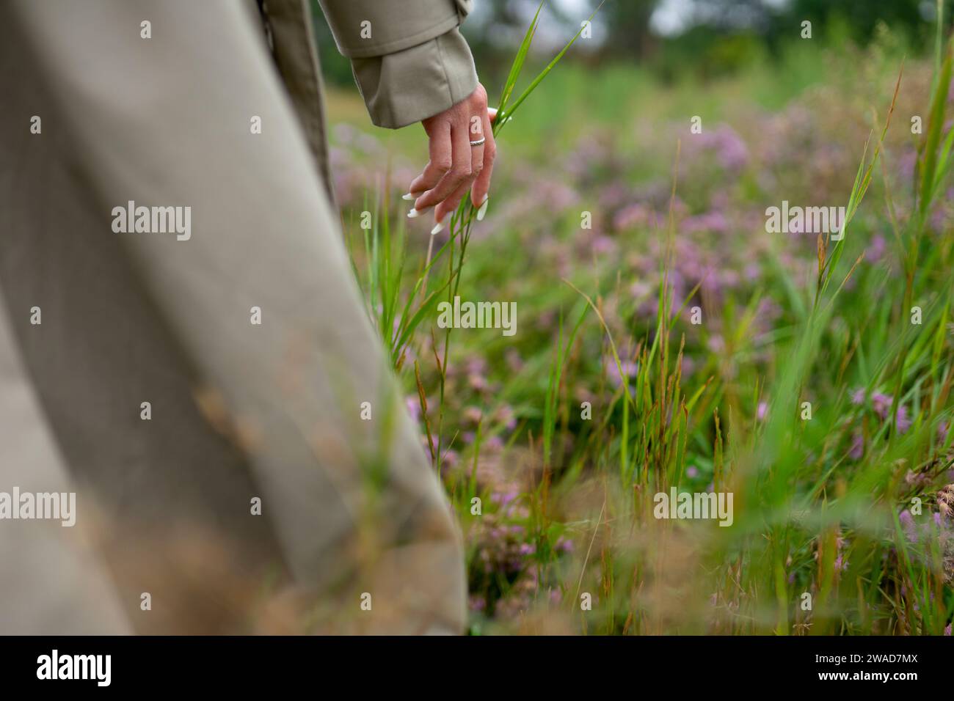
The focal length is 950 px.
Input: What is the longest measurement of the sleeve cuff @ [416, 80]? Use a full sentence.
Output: The estimated length of the sleeve cuff @ [416, 80] is 13.5 cm.
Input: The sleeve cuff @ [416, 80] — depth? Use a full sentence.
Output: In this image, the depth of the sleeve cuff @ [416, 80] is roughly 112.2 cm.
